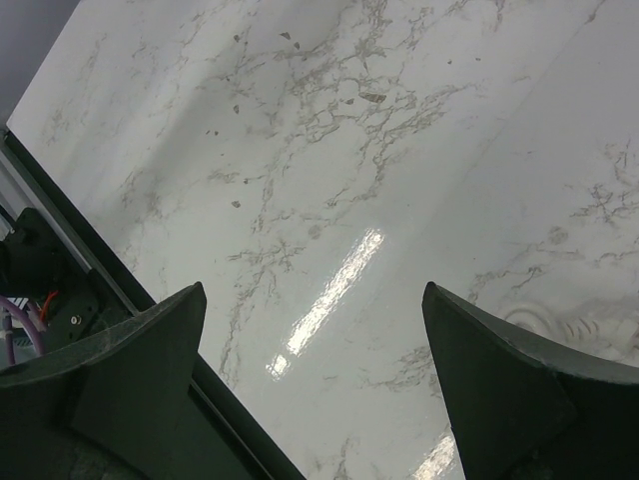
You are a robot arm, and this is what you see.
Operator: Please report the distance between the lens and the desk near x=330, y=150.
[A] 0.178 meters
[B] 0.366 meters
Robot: B
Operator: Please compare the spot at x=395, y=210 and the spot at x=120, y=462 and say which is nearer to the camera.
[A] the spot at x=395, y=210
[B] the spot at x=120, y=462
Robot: B
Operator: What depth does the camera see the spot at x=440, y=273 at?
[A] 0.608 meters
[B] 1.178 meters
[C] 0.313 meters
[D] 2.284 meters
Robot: C
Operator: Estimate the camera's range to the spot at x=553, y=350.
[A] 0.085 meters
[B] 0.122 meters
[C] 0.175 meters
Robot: A
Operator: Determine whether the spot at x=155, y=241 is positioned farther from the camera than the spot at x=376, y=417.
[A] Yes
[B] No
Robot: A
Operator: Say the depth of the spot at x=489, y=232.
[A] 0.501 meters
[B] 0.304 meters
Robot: B
